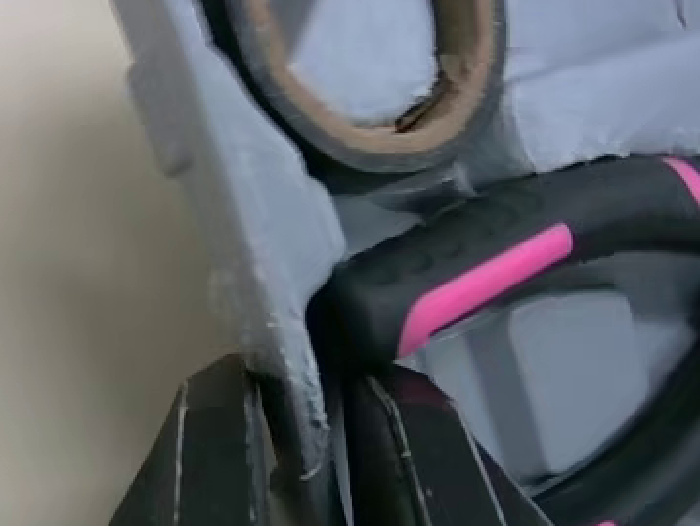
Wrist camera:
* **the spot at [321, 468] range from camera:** 8.0 cm
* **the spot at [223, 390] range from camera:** 7.7 cm
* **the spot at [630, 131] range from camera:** 12.0 cm
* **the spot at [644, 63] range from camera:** 12.5 cm
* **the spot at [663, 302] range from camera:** 13.3 cm
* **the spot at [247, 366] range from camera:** 8.3 cm
